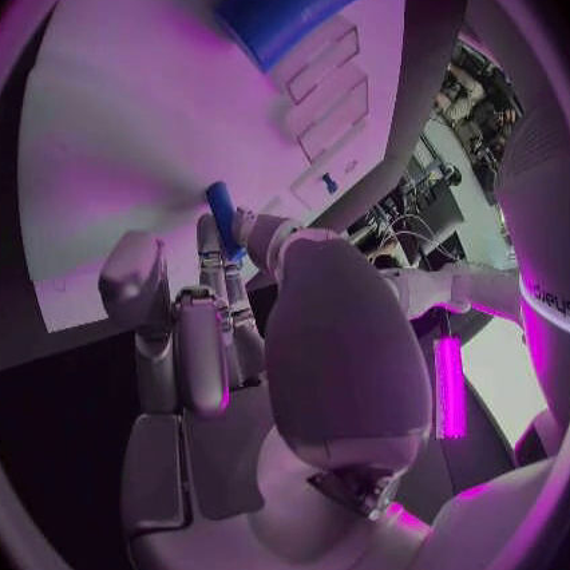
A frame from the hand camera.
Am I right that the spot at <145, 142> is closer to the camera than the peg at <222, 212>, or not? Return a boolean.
true
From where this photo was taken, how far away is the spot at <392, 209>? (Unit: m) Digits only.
0.795
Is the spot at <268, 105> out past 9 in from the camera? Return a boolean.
false
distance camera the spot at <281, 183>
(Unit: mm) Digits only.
183
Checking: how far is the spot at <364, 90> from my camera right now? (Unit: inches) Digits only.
3.9
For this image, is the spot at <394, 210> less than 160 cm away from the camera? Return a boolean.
true
